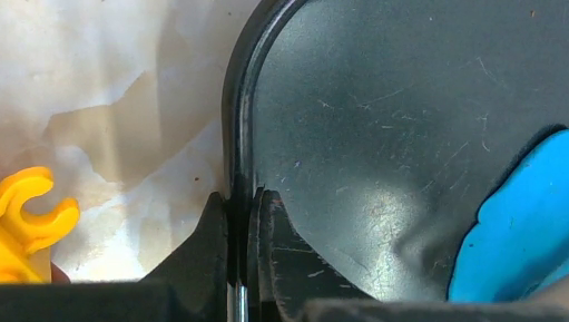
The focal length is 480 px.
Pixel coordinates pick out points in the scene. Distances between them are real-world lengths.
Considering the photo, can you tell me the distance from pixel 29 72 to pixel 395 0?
0.343 feet

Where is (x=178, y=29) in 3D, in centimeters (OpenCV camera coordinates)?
(-2.7, -3.4, 12.0)

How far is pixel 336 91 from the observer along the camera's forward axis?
151 mm

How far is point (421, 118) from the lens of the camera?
0.172 metres

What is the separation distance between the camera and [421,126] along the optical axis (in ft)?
0.571

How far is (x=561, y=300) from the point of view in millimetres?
217

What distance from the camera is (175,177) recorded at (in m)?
0.140

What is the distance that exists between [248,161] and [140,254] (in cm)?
4.7

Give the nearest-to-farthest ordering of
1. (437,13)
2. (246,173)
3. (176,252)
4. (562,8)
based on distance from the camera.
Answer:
(176,252)
(246,173)
(437,13)
(562,8)

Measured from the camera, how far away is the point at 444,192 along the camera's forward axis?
196 mm

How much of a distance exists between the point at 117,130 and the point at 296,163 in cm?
5.8

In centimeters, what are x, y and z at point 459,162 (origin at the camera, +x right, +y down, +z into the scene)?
(6.7, 0.0, 19.2)

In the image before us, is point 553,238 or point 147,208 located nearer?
point 147,208

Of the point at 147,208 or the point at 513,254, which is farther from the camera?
the point at 513,254

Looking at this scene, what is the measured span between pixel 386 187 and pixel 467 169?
3.8cm

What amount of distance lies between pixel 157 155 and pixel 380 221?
93 millimetres

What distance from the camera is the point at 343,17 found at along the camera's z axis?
140 millimetres

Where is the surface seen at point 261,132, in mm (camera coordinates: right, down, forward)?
(-7, -9, 145)

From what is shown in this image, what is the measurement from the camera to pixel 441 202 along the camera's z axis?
197 mm

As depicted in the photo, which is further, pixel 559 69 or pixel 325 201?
pixel 559 69

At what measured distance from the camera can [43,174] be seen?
10.2 cm

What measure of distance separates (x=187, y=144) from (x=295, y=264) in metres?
0.057

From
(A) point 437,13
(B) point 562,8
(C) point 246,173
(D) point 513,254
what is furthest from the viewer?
(D) point 513,254
